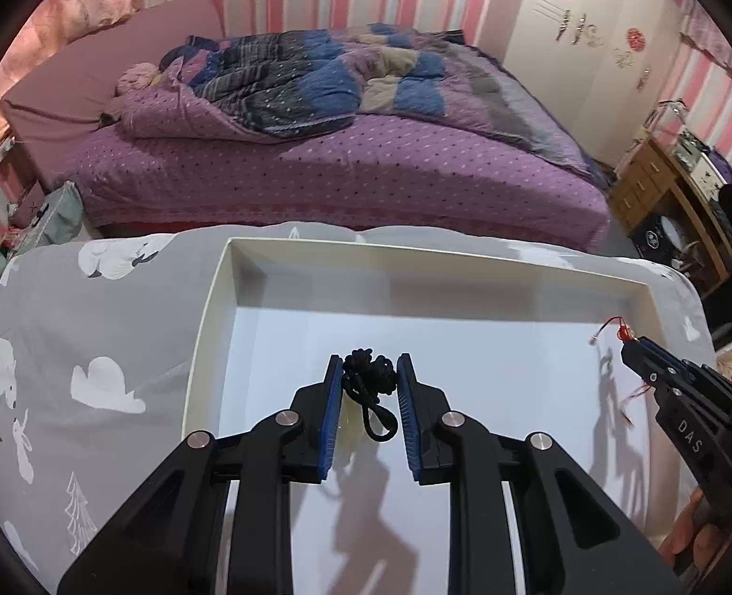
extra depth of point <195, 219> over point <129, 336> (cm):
69.1
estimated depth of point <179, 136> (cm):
62.9
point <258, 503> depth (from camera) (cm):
4.5
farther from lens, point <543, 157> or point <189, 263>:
point <543, 157>
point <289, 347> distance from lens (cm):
14.9
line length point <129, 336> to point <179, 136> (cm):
80.0
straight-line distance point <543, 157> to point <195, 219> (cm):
116.7
